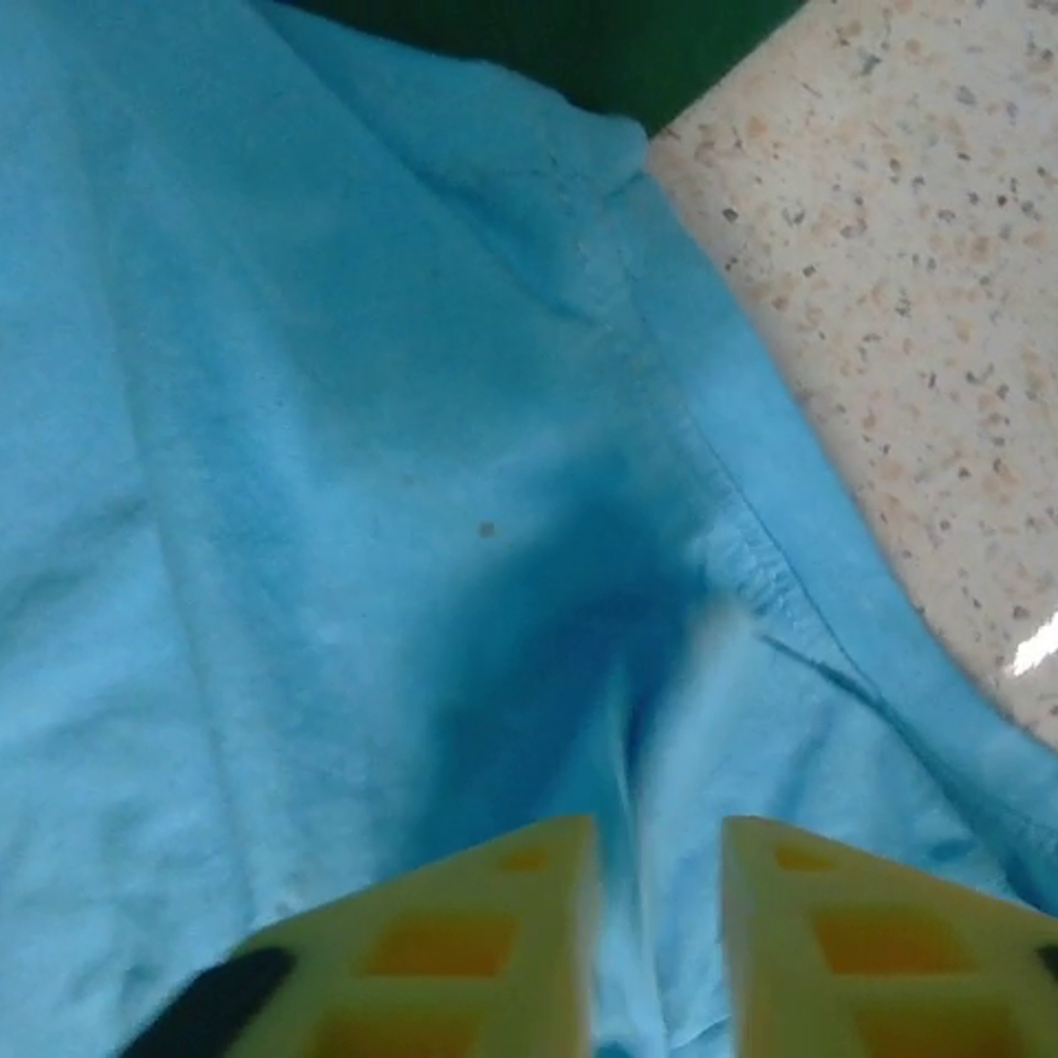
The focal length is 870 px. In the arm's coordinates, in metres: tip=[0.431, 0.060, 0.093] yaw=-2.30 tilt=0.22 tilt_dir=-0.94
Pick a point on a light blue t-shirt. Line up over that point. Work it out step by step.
Light blue t-shirt: pixel (395, 516)
Going straight down, the gripper lands at: (639, 624)
Offset right in the image ~ -0.045 m
Offset up in the image ~ 0.022 m
Image right, in the arm's axes = (cos(yaw), sin(yaw)) = (cos(-2.30), sin(-2.30)) = (-0.666, -0.746)
Image up, in the arm's axes = (-sin(yaw), cos(yaw)) = (0.746, -0.666)
Move = offset right * image right + offset up * image up = -0.045 * (-0.666, -0.746) + 0.022 * (0.746, -0.666) = (0.046, 0.019) m
Target = tip + move = (0.431, 0.060) + (0.046, 0.019) = (0.477, 0.079) m
Length of the move = sqrt(0.046**2 + 0.019**2) = 0.050 m
Lined up before moving (within 0.02 m)? 0.050 >= 0.02, so no
